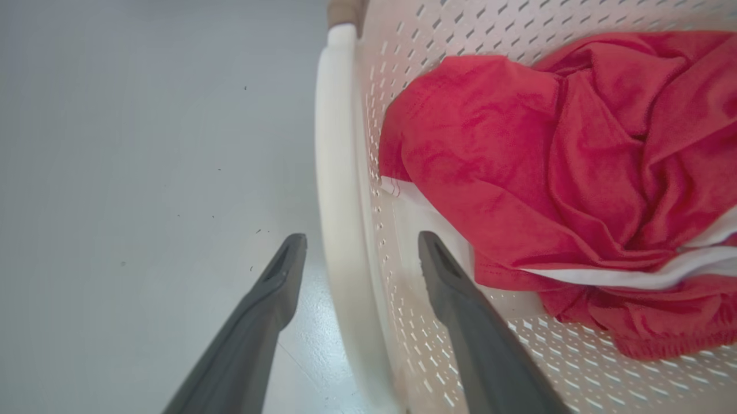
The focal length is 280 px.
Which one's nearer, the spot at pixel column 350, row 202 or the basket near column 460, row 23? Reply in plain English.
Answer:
It looks like the spot at pixel column 350, row 202 is nearer.
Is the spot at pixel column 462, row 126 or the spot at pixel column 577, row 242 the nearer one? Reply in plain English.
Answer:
The spot at pixel column 577, row 242, by the look of it.
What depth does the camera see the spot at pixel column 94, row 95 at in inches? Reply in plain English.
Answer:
9.3 in.
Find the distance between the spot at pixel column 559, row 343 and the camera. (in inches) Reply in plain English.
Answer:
The camera is 6.9 in from the spot at pixel column 559, row 343.
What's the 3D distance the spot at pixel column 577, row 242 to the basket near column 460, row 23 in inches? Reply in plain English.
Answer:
Just about 5.7 in.
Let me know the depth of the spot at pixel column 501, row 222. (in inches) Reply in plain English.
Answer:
Around 7.4 in.
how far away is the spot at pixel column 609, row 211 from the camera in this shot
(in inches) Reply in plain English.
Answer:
6.5 in from the camera.
